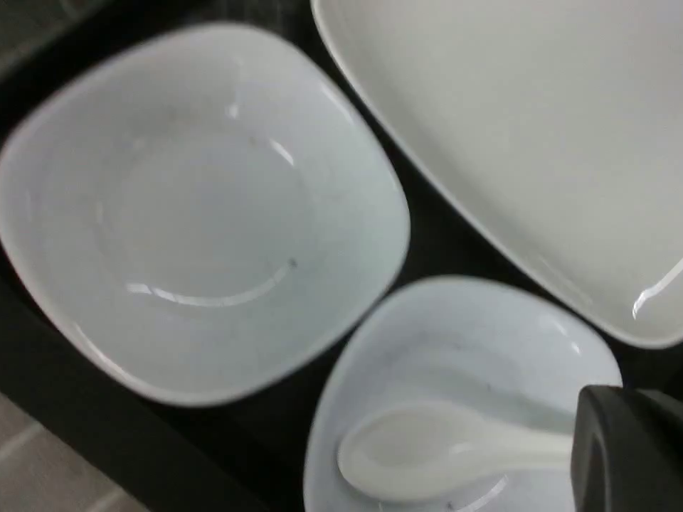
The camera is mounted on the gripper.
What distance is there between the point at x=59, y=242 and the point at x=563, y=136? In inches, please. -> 8.2 inches
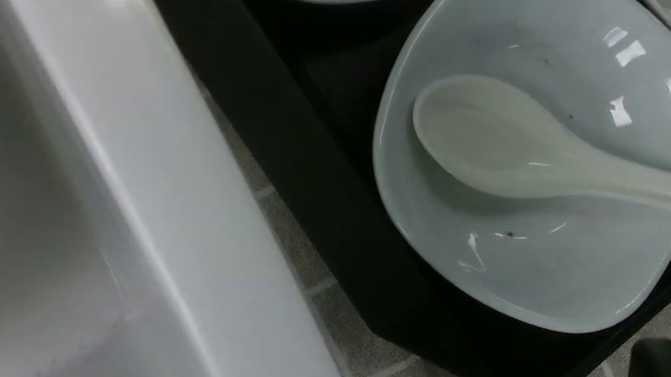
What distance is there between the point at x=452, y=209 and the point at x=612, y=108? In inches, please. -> 3.1 inches
